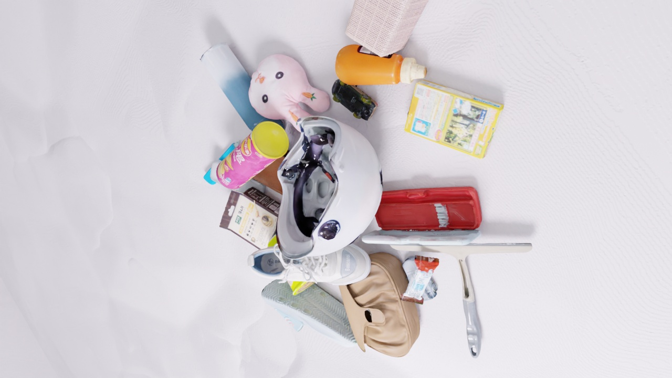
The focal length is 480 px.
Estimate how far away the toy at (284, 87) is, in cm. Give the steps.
Edges: (268, 56), (321, 112)
Physical span parallel to the image plane ≈ 14.7 cm
Apparent span = √((321 - 268)² + (112 - 56)²) = 77 px
Distance from the camera = focal length × physical span / apparent span = 480 × 14.7 / 77 = 91.6 cm
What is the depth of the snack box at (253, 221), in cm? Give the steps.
Edges: (227, 200), (275, 229)
Physical span parallel to the image plane ≈ 12.4 cm
Apparent span = √((275 - 227)² + (229 - 200)²) = 56 px
Distance from the camera = focal length × physical span / apparent span = 480 × 12.4 / 56 = 106.3 cm
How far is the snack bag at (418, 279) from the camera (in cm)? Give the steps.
Edges: (420, 255), (420, 304)
Physical span parallel to the image plane ≈ 8.7 cm
Apparent span = 304 - 255 = 49 px
Distance from the camera = focal length × physical span / apparent span = 480 × 8.7 / 49 = 85.2 cm
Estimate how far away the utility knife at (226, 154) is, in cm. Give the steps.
Edges: (235, 142), (208, 183)
Physical span parallel to the image plane ≈ 11.3 cm
Apparent span = √((235 - 208)² + (183 - 142)²) = 49 px
Distance from the camera = focal length × physical span / apparent span = 480 × 11.3 / 49 = 110.7 cm
